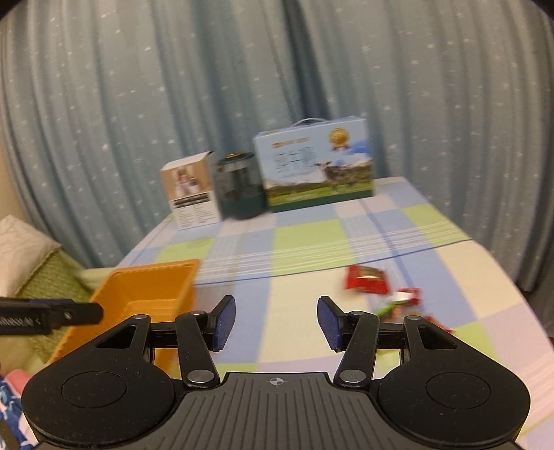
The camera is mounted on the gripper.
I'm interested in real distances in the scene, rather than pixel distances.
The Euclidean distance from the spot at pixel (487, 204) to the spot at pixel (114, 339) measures 1259 mm.
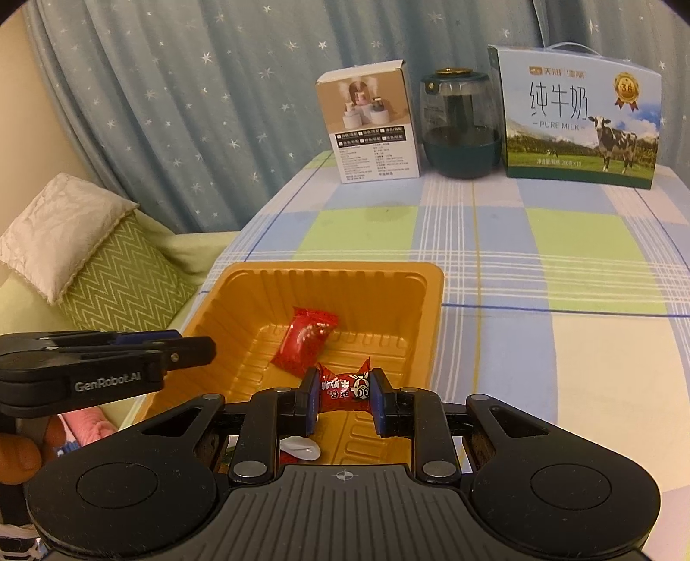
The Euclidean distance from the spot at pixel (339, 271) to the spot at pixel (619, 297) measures 286 mm.
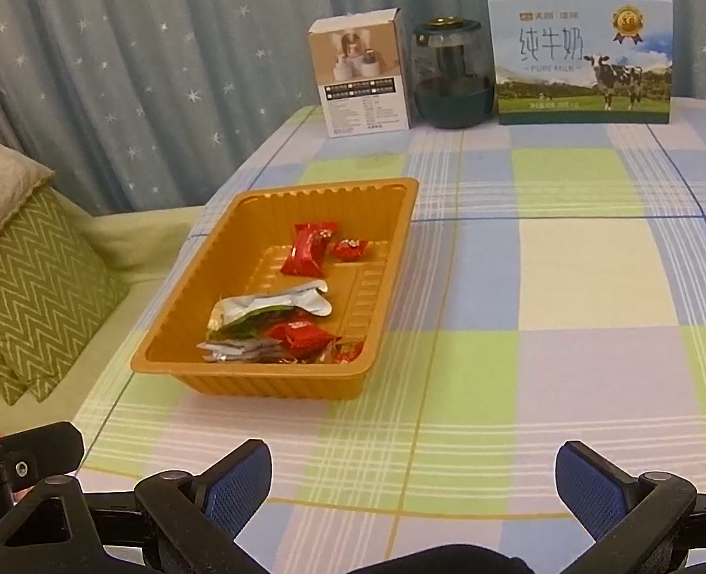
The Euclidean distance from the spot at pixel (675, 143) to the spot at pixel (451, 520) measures 624 mm.
